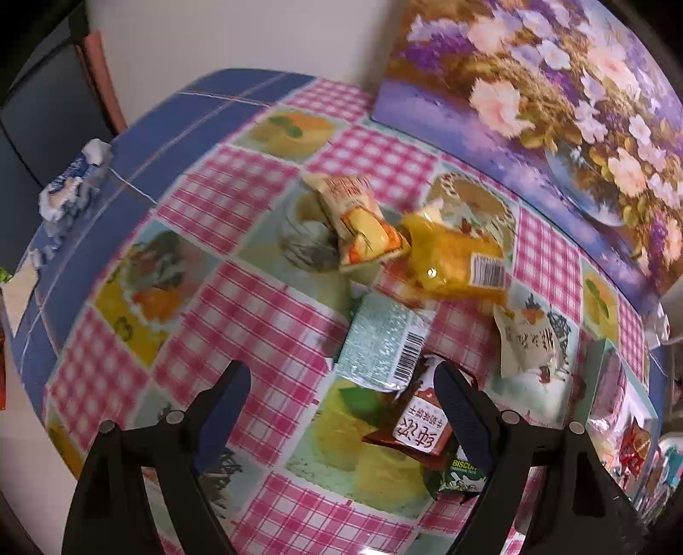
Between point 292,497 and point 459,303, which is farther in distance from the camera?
point 459,303

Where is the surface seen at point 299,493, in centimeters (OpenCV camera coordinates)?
(-2.9, 14.2, 14.4)

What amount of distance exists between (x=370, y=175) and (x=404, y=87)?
14.5 centimetres

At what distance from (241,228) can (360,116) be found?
0.242m

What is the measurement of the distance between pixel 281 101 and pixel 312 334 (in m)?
0.358

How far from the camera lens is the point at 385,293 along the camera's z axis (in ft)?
0.683

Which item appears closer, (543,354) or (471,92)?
(543,354)

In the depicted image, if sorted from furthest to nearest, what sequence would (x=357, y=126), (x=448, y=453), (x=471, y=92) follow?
1. (x=357, y=126)
2. (x=471, y=92)
3. (x=448, y=453)

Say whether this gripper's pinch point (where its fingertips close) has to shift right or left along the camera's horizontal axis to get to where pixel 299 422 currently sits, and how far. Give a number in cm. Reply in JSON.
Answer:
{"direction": "left", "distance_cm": 2.9}

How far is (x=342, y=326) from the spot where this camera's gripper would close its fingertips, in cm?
6.6

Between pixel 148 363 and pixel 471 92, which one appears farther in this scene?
pixel 471 92

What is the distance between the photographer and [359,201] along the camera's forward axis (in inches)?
7.54

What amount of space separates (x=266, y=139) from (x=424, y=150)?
20.0 centimetres

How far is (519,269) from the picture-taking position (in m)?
0.228

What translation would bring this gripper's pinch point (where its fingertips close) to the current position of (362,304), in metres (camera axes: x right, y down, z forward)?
(0.015, -0.027, 0.045)

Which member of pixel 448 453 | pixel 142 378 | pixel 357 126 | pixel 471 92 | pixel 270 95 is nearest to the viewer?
pixel 448 453

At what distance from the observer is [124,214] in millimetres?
223

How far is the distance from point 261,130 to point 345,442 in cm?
35.5

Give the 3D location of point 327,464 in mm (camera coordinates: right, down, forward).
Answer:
(-9, 120, 155)

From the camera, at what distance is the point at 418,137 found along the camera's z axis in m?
0.294

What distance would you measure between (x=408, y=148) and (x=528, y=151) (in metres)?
0.159

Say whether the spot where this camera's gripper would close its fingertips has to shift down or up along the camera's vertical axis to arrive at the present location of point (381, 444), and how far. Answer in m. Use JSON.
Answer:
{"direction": "down", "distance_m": 0.062}

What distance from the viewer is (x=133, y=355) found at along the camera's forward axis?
0.554ft

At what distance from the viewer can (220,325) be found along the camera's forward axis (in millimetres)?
188

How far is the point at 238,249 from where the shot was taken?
21.4cm

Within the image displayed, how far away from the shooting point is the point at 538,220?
0.861 ft

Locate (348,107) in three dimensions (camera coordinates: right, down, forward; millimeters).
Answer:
(13, -275, 318)
